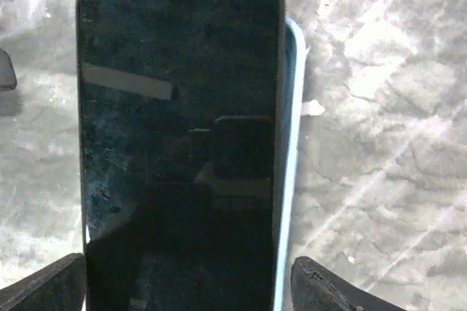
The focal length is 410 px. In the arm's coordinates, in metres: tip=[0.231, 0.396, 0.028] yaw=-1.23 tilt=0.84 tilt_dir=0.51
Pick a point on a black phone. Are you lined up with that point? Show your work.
Black phone: pixel (179, 49)
Going straight down, the gripper lands at: (192, 262)
Offset right in the picture ≈ -0.003 m
Offset up in the picture ≈ 0.076 m
Picture right, in the arm's axes = (cos(yaw), sin(yaw)) = (cos(-1.23), sin(-1.23)) = (0.334, -0.942)
Picture up, in the arm's axes = (-sin(yaw), cos(yaw)) = (0.942, 0.334)
Move = offset right · picture right + offset up · picture up = -0.003 · (0.334, -0.942) + 0.076 · (0.942, 0.334) = (0.071, 0.028) m
Goal = tip + move = (0.231, 0.396) + (0.071, 0.028) = (0.302, 0.424) m
Length of the move = √(0.071² + 0.028²) = 0.076 m
Lined up (within 0.02 m)? 0.076 ≥ 0.02, so no
